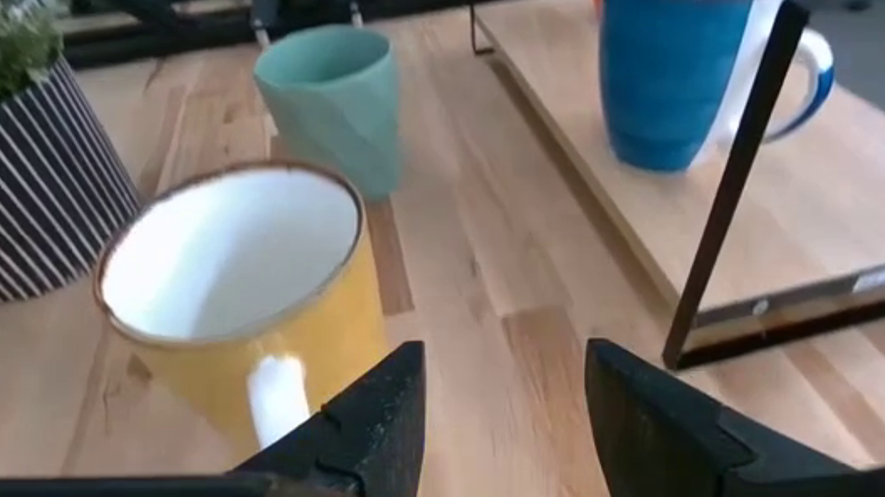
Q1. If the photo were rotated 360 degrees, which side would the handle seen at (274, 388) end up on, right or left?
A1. left

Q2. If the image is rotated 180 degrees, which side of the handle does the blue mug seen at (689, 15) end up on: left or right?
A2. left

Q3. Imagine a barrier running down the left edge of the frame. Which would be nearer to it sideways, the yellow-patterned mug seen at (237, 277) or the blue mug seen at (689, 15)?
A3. the yellow-patterned mug

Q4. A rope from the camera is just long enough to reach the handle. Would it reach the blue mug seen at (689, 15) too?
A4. no

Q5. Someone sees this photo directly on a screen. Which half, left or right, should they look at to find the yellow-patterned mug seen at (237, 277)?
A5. left

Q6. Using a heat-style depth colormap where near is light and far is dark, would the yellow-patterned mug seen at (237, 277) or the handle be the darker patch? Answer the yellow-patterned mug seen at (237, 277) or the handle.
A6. the yellow-patterned mug

